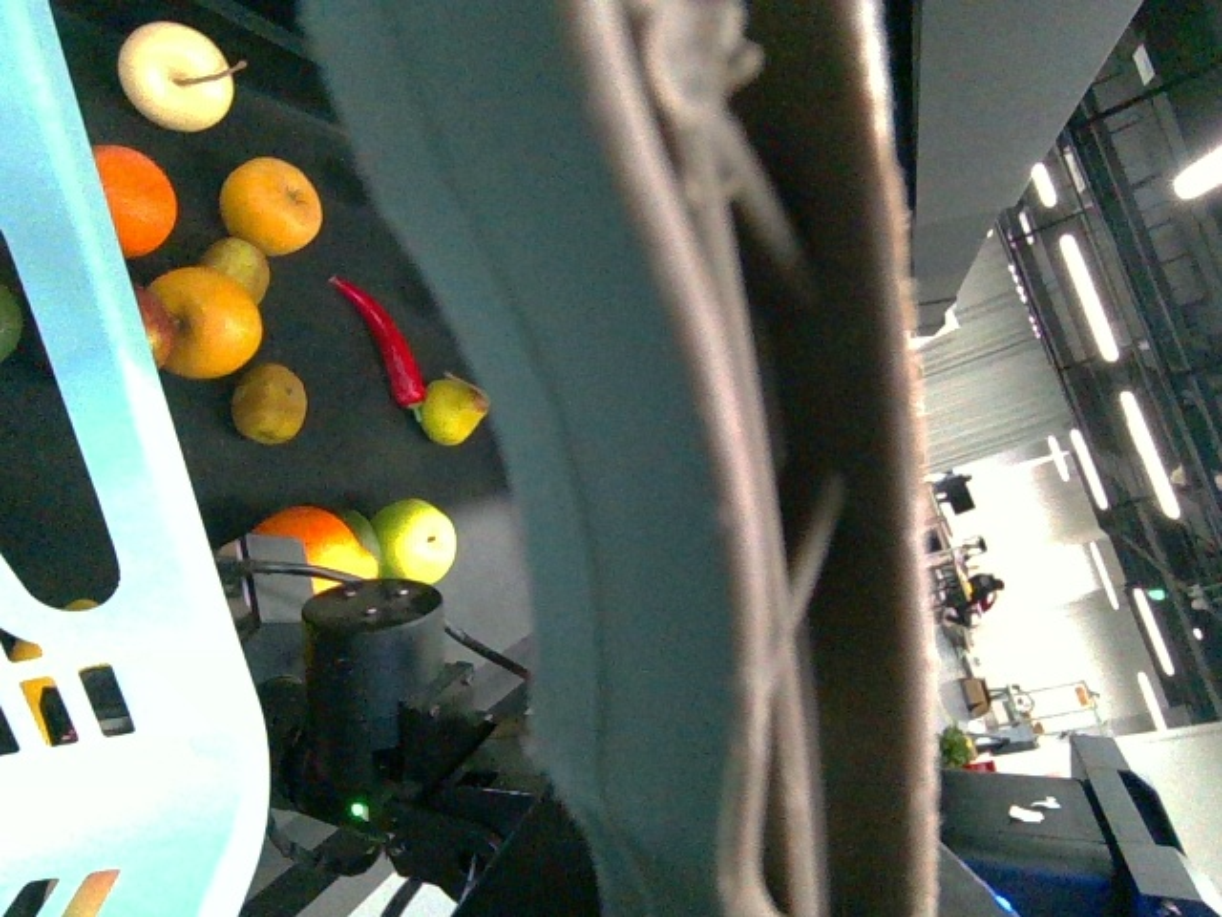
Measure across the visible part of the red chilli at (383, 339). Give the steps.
Real span ≈ 13.1 cm
Edge pixels: (353, 285), (419, 404)
Apparent span = √((419 − 353)² + (404 − 285)²) = 136 px
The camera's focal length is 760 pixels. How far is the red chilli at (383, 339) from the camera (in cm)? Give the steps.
Distance from the camera = focal length × real span / apparent span = 760 × 13.1 / 136 = 73.2 cm
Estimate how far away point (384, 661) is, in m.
0.297
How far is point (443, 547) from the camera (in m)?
0.672
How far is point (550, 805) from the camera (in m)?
0.081
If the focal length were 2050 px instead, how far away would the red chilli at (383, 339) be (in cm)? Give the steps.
Distance from the camera = focal length × real span / apparent span = 2050 × 13.1 / 136 = 197.5 cm
